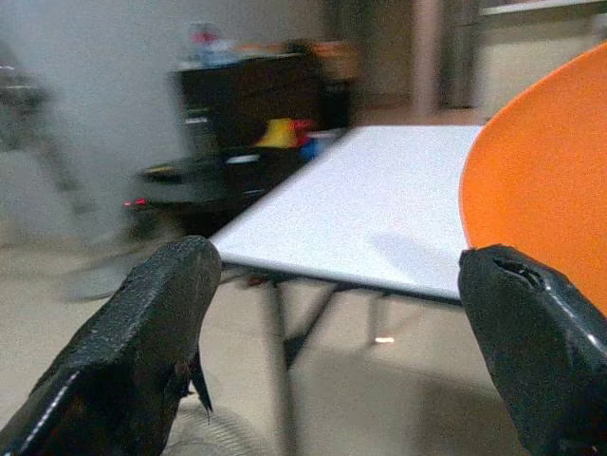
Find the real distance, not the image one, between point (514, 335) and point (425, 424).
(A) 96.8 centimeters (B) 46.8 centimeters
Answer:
(A)
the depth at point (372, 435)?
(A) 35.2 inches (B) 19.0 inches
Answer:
(A)
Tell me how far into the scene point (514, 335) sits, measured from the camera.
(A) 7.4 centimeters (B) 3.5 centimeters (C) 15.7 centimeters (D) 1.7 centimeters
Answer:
(A)
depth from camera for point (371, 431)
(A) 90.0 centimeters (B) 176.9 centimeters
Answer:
(A)
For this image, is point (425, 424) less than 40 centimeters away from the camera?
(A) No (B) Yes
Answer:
(A)
